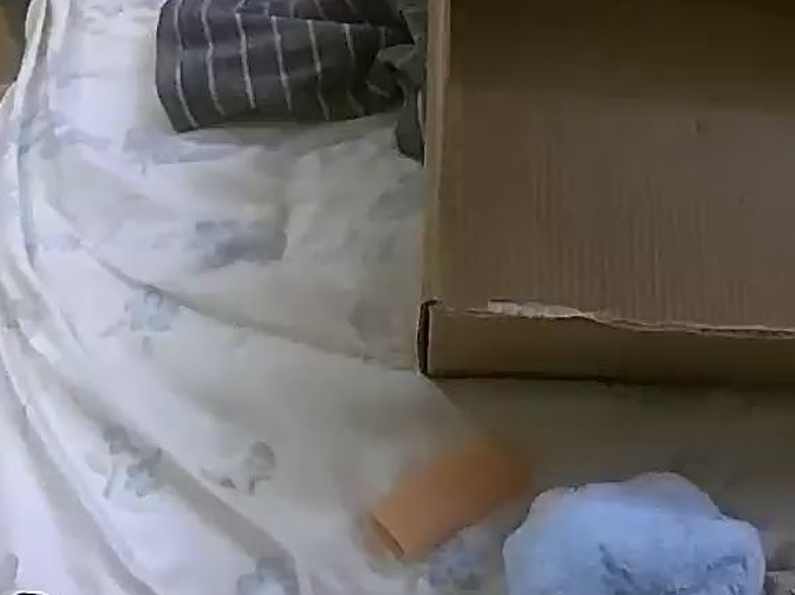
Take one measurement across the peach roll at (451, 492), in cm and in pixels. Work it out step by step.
Actual size ≈ 5.2 cm
Endpoints: (378, 538), (512, 454)
Size in the image = √((512 - 378)² + (538 - 454)²) = 158 px
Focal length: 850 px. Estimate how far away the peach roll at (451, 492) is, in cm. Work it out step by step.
Distance from the camera = focal length × actual size / size in the image = 850 × 5.2 / 158 = 28.0 cm
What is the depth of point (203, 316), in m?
0.313
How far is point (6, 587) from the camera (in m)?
0.247
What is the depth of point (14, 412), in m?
0.287
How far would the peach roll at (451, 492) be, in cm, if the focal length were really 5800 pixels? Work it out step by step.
Distance from the camera = focal length × actual size / size in the image = 5800 × 5.2 / 158 = 190.9 cm
